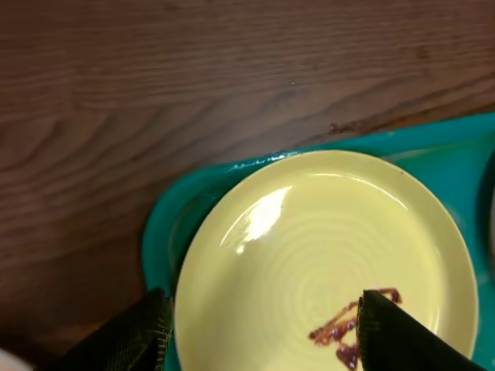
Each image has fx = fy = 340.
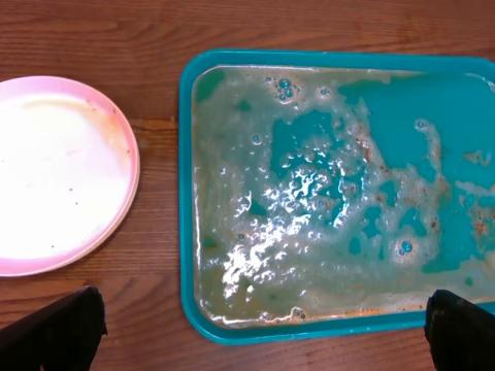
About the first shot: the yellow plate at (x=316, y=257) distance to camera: 21.3 centimeters.
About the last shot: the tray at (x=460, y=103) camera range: 41.1 centimeters.
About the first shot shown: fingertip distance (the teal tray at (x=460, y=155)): 21.0 centimeters.
